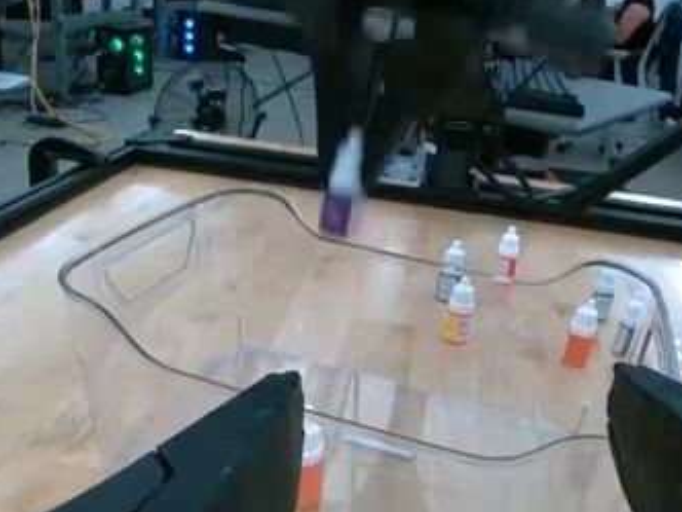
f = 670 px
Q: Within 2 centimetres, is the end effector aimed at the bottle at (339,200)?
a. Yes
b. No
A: b.
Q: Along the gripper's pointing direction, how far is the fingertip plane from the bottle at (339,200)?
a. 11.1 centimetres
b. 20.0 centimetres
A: b.
